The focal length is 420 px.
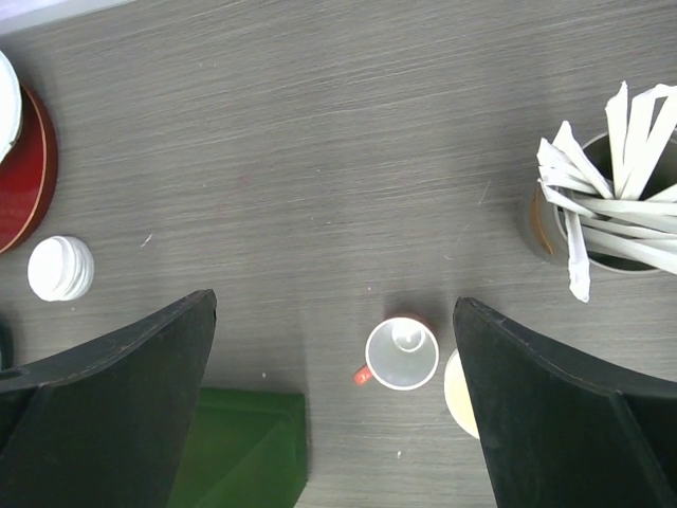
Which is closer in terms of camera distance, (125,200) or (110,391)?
(110,391)

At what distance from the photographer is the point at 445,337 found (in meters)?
0.462

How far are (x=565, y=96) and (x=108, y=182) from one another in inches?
22.84

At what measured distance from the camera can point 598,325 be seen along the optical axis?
424 millimetres

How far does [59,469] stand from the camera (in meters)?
0.069

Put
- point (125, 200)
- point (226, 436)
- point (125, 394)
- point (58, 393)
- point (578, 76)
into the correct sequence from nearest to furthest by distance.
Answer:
point (58, 393) < point (125, 394) < point (226, 436) < point (578, 76) < point (125, 200)

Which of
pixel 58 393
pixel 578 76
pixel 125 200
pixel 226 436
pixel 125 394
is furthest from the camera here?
pixel 125 200

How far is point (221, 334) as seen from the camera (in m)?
0.530

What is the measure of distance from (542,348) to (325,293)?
410 mm

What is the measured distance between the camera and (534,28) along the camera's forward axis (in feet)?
1.435

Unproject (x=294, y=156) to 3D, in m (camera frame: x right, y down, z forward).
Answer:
(-0.055, -0.119, 0.505)

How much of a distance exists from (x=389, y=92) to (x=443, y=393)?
1.139 feet

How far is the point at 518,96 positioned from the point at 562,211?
0.196 meters

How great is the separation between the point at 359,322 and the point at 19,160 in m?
0.552

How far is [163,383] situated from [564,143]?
25.4cm

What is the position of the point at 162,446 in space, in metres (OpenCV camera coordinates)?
(-0.046, 0.050, 0.107)

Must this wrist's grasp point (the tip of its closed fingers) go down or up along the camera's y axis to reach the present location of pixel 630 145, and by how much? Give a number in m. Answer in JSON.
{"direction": "up", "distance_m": 0.090}

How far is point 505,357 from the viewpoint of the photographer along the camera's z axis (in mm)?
103

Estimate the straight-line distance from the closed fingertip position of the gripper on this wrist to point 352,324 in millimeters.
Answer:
345

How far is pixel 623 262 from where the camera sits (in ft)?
1.012

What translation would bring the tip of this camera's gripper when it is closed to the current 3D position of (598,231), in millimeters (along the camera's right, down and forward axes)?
(201, -35, 167)

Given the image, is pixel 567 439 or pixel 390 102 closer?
pixel 567 439

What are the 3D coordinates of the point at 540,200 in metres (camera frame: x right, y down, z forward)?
(0.163, -0.043, 0.336)

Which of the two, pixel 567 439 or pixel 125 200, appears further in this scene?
pixel 125 200

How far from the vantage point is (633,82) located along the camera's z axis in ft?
1.363

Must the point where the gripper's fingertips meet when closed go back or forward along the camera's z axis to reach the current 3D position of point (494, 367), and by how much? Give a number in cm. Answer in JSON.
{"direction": "back", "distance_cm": 4.0}

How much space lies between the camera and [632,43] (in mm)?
415
